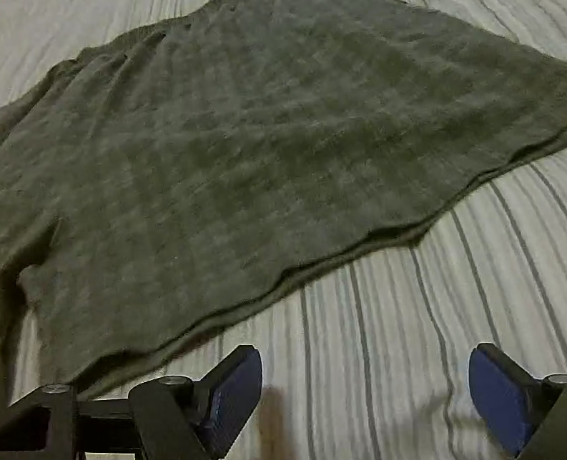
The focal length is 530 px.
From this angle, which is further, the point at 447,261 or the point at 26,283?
the point at 26,283

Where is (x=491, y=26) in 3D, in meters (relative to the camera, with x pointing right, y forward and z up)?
(0.115, 0.269, 0.116)

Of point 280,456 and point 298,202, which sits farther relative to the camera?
point 298,202

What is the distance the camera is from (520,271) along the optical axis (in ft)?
0.535

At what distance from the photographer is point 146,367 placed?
0.188 meters

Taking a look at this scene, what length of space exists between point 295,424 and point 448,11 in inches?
10.02

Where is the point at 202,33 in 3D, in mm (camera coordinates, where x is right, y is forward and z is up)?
(-59, 354, 136)

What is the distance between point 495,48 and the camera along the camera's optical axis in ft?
0.797

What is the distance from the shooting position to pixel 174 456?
2.84 inches

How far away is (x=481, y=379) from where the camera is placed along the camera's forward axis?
0.112 m

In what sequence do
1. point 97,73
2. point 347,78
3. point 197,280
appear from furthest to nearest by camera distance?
point 97,73
point 347,78
point 197,280

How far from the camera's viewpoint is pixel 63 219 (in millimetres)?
255

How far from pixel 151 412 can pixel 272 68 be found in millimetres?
242

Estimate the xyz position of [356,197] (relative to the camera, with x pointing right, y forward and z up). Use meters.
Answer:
(0.029, 0.210, 0.013)

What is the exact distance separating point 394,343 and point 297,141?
0.369 ft

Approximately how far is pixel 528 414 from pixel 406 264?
9.9cm

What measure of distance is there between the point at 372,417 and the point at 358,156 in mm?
116

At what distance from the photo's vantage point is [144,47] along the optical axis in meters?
0.362

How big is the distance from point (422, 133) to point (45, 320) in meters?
0.183

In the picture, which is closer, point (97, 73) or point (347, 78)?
point (347, 78)

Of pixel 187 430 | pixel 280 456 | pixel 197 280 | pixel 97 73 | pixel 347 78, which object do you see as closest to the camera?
pixel 187 430

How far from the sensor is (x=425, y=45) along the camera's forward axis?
26.4 cm

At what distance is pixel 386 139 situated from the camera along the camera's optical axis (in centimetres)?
22.4
